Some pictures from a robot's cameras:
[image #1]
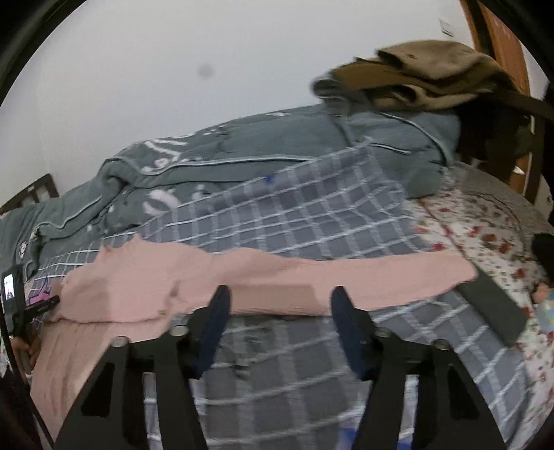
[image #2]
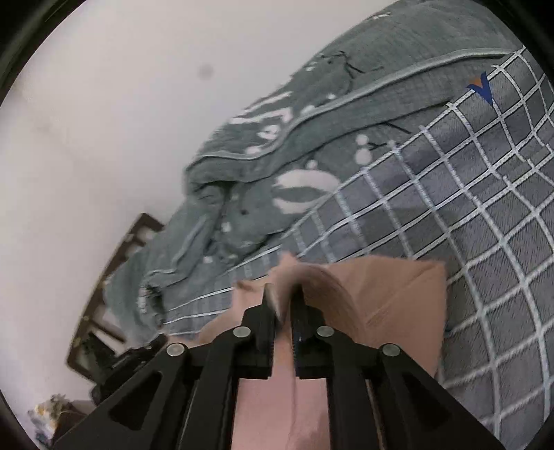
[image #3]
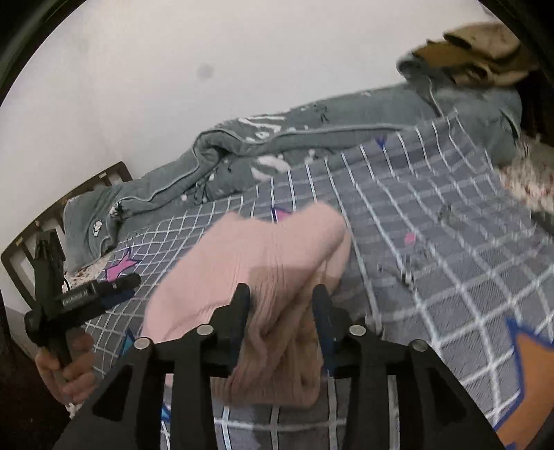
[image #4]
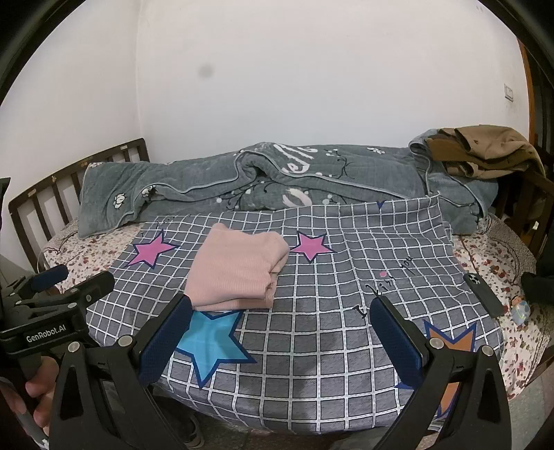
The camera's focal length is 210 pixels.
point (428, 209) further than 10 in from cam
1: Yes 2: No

1

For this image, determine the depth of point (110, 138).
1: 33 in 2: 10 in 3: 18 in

1

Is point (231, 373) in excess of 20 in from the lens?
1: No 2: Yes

1

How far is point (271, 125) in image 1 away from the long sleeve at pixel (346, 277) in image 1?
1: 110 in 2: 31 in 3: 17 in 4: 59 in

3

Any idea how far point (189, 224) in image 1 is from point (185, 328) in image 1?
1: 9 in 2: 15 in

2

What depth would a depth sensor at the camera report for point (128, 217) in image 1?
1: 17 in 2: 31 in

1

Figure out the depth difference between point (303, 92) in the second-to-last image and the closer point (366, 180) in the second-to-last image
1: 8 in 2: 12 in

2

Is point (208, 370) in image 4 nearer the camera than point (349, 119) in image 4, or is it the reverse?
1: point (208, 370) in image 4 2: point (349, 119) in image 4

1

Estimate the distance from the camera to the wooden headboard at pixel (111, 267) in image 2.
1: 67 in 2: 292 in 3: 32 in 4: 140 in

3

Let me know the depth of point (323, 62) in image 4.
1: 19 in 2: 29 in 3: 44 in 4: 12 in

2

